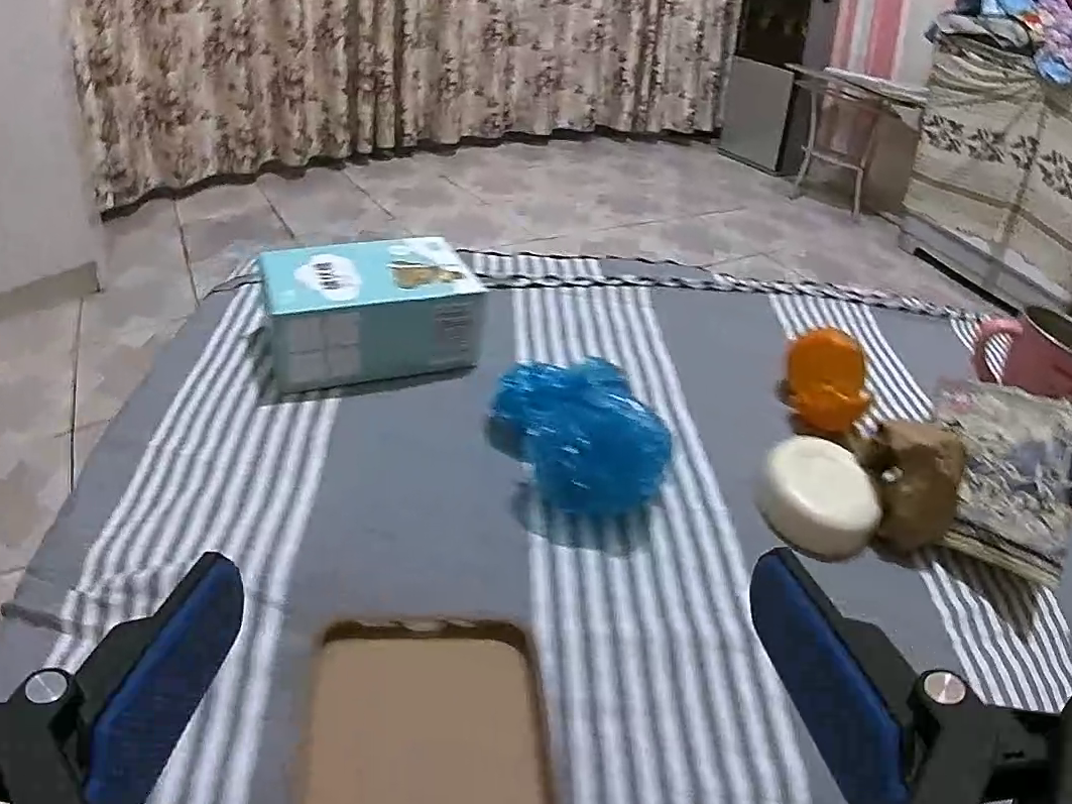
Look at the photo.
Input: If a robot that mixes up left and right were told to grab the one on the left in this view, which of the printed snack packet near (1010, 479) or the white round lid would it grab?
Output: the printed snack packet
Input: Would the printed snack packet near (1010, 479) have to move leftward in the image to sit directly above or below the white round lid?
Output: yes
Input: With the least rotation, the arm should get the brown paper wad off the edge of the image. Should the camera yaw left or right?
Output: left
